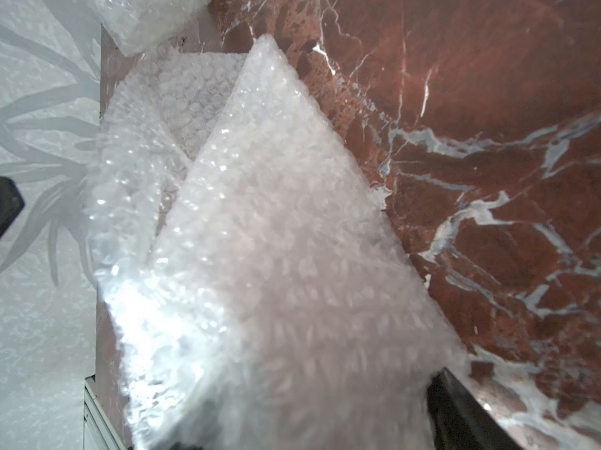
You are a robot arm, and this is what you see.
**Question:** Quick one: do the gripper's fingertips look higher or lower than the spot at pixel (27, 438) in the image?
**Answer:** higher

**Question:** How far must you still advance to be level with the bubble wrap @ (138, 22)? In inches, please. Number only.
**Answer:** 6.3

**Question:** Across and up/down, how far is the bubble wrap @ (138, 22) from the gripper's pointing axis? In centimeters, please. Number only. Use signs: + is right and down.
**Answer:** (-14.2, -12.9)

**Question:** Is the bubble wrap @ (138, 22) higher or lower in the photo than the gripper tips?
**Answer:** higher

